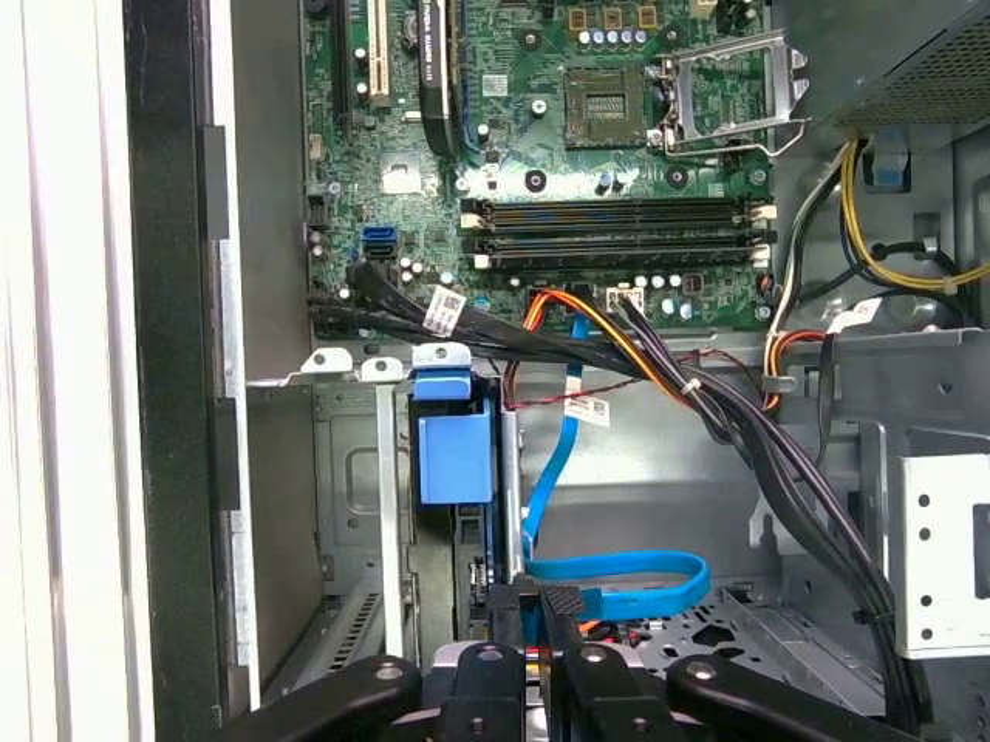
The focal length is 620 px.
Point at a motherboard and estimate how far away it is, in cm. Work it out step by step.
Location: (489, 158)
Endpoints: (307, 165), (769, 165)
Size in pixels = 769 - 307 = 462 px
Physical size ≈ 24.6 cm
Distance from the camera = focal length * physical size / size in pixels = 620 * 24.6 / 462 = 33.0 cm
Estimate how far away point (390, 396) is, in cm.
18.6
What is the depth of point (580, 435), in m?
0.345
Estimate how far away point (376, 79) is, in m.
0.310
